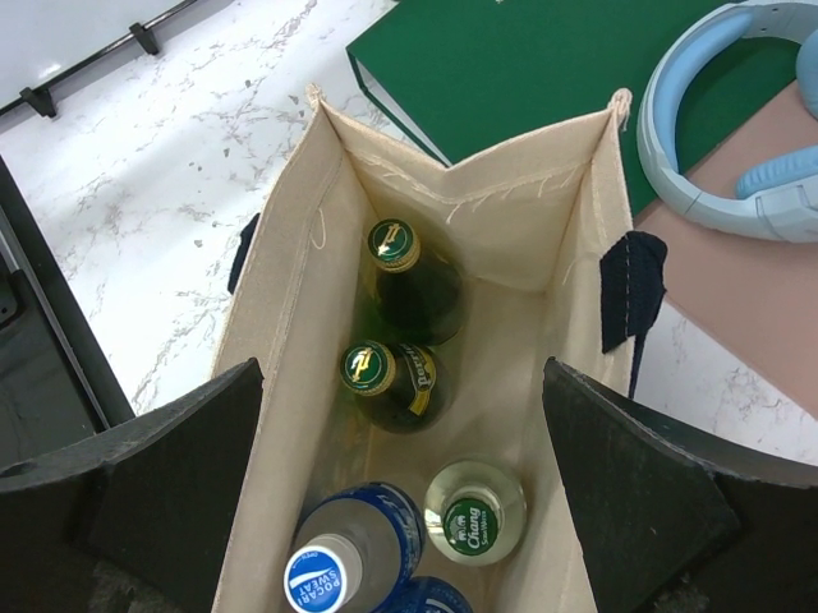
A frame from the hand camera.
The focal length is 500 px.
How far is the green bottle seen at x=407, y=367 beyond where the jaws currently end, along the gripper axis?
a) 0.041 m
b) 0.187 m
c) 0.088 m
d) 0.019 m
c
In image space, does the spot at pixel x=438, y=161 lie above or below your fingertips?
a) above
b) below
a
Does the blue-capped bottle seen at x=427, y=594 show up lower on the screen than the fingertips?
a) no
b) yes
b
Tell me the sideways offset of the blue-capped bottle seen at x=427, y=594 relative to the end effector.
right by 0.013 m
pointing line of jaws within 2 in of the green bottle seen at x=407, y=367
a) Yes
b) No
b
